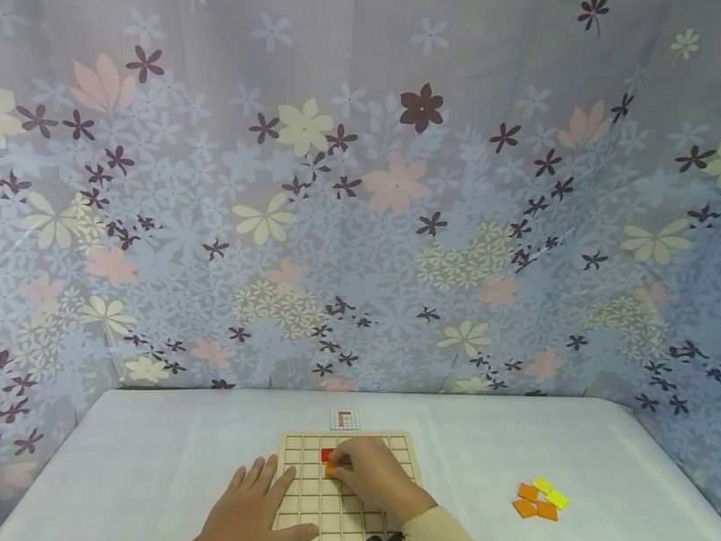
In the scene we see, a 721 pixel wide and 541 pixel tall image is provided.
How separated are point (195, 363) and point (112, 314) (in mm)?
178

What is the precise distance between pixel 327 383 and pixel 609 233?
0.59m

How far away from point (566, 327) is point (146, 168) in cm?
77.0

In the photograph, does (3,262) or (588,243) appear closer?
(3,262)

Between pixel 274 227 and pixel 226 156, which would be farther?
pixel 274 227

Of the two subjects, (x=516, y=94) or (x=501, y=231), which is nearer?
(x=516, y=94)

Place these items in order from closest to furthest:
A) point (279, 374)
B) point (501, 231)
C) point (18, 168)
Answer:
point (18, 168) → point (501, 231) → point (279, 374)

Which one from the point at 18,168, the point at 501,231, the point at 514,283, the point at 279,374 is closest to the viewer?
the point at 18,168

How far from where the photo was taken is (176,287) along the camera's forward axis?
68.4cm

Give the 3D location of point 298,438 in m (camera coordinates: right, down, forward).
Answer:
(-0.106, 0.316, 0.726)

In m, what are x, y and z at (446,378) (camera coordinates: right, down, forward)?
(0.168, 0.235, 0.849)

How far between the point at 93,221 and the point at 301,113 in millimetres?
363

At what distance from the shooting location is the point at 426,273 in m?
0.68

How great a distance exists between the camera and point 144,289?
0.69m

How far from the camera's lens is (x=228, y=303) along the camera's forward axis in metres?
0.70

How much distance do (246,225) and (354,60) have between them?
0.29 m

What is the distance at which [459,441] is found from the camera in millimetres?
755

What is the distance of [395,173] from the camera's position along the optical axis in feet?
1.88

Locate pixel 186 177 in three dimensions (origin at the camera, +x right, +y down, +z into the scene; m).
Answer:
(-0.237, -0.140, 0.573)

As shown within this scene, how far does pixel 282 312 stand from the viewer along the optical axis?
72.0 cm

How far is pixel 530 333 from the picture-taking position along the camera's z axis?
31.58 inches

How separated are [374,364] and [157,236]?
1.509ft

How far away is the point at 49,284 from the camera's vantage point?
0.58 m
